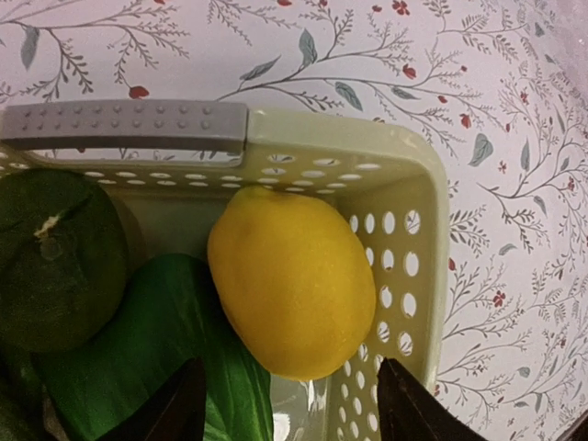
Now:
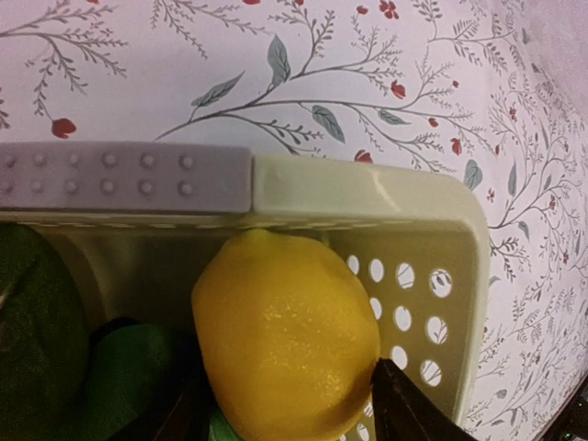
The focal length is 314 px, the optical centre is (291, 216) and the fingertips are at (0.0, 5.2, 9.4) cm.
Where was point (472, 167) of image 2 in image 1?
[482, 140]
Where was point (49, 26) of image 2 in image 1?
[125, 19]
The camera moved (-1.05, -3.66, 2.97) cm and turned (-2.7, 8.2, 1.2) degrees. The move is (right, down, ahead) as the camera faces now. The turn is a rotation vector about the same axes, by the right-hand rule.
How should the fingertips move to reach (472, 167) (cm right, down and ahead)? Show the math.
Match in image 1: (482, 140)
Lens distortion: too large to triangulate
Depth: about 18.8 cm
Right of the camera: about 12.4 cm
Down from the camera: about -3.3 cm
Offset = (right, down, depth) - fingertips = (12.4, -3.3, 18.8) - (0.0, 5.2, 9.4) = (12.4, -8.5, 9.4) cm
Between the fingers? no
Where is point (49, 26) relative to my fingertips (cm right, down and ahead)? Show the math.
Match in image 1: (125, 19)
Lens distortion: large, but it has little effect on this depth
Without the rotation = (125, 19) rotated by (2.7, -8.2, -1.2) degrees = (50, -18)
Parallax in y = -18 - 26 = -44 px
Pixels from centre = -18 - 216 = -234 px
Depth = (focal length * move down - pixels from centre * move ahead) / parallax = (314 * (-3.66) - (-234) * 2.97) / (-44) = (-1149.24 - (-694.98)) / (-44) = -454.26 / (-44) = 10.3 cm
Right of the camera: about -12.0 cm
Down from the camera: about -9.4 cm
Offset = (right, down, depth) - fingertips = (-12.0, -9.4, 10.3) - (0.0, 5.2, 9.4) = (-12.0, -14.6, 0.9) cm
Between the fingers? no
